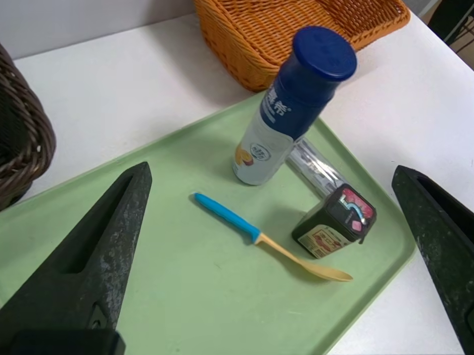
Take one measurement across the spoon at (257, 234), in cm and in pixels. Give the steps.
Real span ≈ 16.3 cm
Edge pixels: (196, 201), (342, 281)
Span in pixels = √((342 - 196)² + (281 - 201)²) = 166 px
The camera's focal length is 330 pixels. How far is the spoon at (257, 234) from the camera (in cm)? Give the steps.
Distance from the camera = focal length · real span / span in pixels = 330 · 16.3 / 166 = 32.4 cm
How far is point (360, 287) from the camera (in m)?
0.347
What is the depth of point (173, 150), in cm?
35.5
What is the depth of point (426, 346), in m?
0.340
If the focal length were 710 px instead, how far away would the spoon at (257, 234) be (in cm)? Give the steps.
Distance from the camera = focal length · real span / span in pixels = 710 · 16.3 / 166 = 69.7 cm
